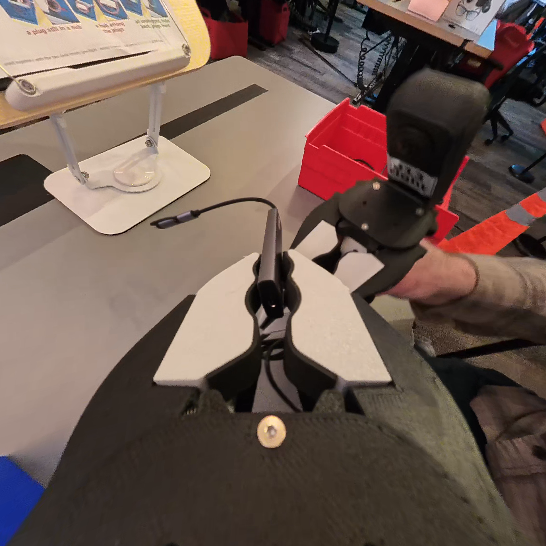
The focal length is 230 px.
### How big is the depth gap between the grey plug near (174,220) and pixel (62,285)? Measure in cm.
7.5 centimetres

### What's the as-the-crow-flies distance from the white stand near (127,183) to the orange cone near (502,224)? Measure in cm.
155.4 centimetres

### The slim grey usb-c hub near (270,251) is how far from the camera? Measure in cm.
12.0 centimetres

### farther from camera: the white stand near (127,183) than the orange cone near (502,224)? (yes/no)
no

### Find the distance between the grey table near (88,280) and the camera. Measure in cm.
30.5 centimetres

